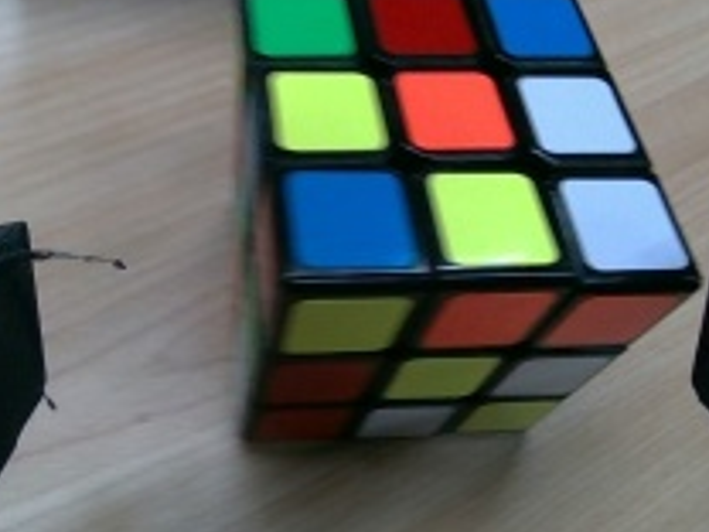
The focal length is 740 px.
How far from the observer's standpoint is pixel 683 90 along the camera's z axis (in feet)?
0.683

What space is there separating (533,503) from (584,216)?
0.063m

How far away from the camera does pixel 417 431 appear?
13.6cm

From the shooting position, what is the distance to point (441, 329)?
101 millimetres

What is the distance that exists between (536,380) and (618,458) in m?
0.038

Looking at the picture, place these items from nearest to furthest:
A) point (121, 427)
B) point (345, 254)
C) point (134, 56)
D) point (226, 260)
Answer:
point (345, 254) < point (121, 427) < point (226, 260) < point (134, 56)

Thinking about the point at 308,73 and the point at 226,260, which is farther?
the point at 226,260

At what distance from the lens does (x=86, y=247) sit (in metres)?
0.149

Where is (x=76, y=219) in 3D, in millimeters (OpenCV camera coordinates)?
(-59, -10, 151)

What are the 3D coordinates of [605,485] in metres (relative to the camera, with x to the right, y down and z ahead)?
(0.046, 0.041, 0.143)

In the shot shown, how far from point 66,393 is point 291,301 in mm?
64

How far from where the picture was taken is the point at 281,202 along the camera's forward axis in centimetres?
9.4

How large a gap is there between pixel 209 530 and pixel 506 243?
71mm

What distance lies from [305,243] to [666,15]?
0.181m

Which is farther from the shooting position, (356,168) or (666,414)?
(666,414)

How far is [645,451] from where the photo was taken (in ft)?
0.487

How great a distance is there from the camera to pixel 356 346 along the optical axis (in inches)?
4.03

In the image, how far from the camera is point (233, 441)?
0.134 meters

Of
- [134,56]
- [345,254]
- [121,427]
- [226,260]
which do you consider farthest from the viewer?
[134,56]

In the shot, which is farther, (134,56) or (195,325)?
(134,56)

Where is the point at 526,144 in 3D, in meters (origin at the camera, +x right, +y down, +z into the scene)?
(0.024, -0.017, 0.106)

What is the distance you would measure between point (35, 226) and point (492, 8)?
10.0 cm

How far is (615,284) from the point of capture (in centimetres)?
9.6
